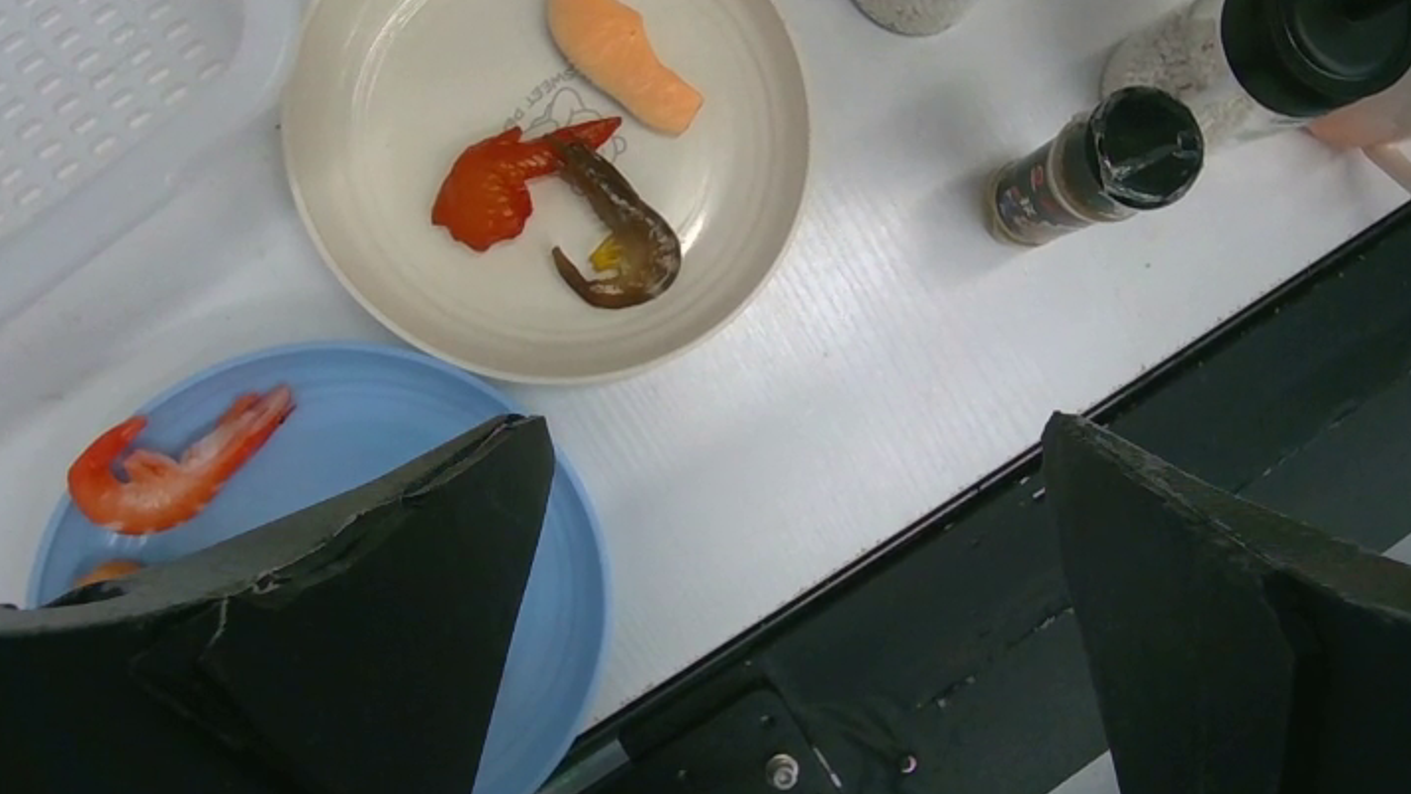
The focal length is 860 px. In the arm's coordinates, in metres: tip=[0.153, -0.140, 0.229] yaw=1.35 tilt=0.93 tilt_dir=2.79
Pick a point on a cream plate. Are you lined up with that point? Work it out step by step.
Cream plate: pixel (430, 68)
Spot straight below the gripper: (713, 393)
Error right in the image ≈ -0.113 m
Error up in the image ≈ 0.130 m
Image right, in the arm's axes = (cos(yaw), sin(yaw)) = (cos(1.35), sin(1.35)) = (0.219, 0.976)
Image up, in the arm's axes = (-sin(yaw), cos(yaw)) = (-0.976, 0.219)
Move = error right × image right + error up × image up = -0.113 × (0.219, 0.976) + 0.130 × (-0.976, 0.219) = (-0.152, -0.082) m
Goal = tip + move = (0.153, -0.140) + (-0.152, -0.082) = (0.001, -0.222) m
Distance to move = √((-0.152)² + (-0.082)²) = 0.173 m
Lined up (within 0.02 m)? 0.173 ≥ 0.02, so no
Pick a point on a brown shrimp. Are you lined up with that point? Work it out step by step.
Brown shrimp: pixel (634, 260)
Spot straight below the gripper: (713, 393)
Error right in the image ≈ -0.033 m
Error up in the image ≈ 0.054 m
Image right, in the arm's axes = (cos(yaw), sin(yaw)) = (cos(1.35), sin(1.35)) = (0.219, 0.976)
Image up, in the arm's axes = (-sin(yaw), cos(yaw)) = (-0.976, 0.219)
Move = error right × image right + error up × image up = -0.033 × (0.219, 0.976) + 0.054 × (-0.976, 0.219) = (-0.060, -0.020) m
Goal = tip + move = (0.153, -0.140) + (-0.060, -0.020) = (0.093, -0.160) m
Distance to move = √((-0.060)² + (-0.020)²) = 0.063 m
Lined up (within 0.02 m)? 0.063 ≥ 0.02, so no
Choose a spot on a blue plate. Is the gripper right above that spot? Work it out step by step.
Blue plate: pixel (384, 400)
Spot straight below the gripper: (713, 393)
Error right in the image ≈ -0.128 m
Error up in the image ≈ -0.002 m
Image right, in the arm's axes = (cos(yaw), sin(yaw)) = (cos(1.35), sin(1.35)) = (0.219, 0.976)
Image up, in the arm's axes = (-sin(yaw), cos(yaw)) = (-0.976, 0.219)
Move = error right × image right + error up × image up = -0.128 × (0.219, 0.976) + (-0.002) × (-0.976, 0.219) = (-0.026, -0.125) m
Goal = tip + move = (0.153, -0.140) + (-0.026, -0.125) = (0.127, -0.265) m
Distance to move = √((-0.026)² + (-0.125)²) = 0.128 m
Lined up (within 0.02 m)? 0.128 ≥ 0.02, so no
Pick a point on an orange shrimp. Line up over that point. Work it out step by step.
Orange shrimp: pixel (169, 488)
Spot straight below the gripper: (713, 393)
Error right in the image ≈ -0.198 m
Error up in the image ≈ -0.032 m
Image right, in the arm's axes = (cos(yaw), sin(yaw)) = (cos(1.35), sin(1.35)) = (0.219, 0.976)
Image up, in the arm's axes = (-sin(yaw), cos(yaw)) = (-0.976, 0.219)
Move = error right × image right + error up × image up = -0.198 × (0.219, 0.976) + (-0.032) × (-0.976, 0.219) = (-0.012, -0.200) m
Goal = tip + move = (0.153, -0.140) + (-0.012, -0.200) = (0.141, -0.340) m
Distance to move = √((-0.012)² + (-0.200)²) = 0.200 m
Lined up already (within 0.02 m)? 0.200 ≥ 0.02, so no
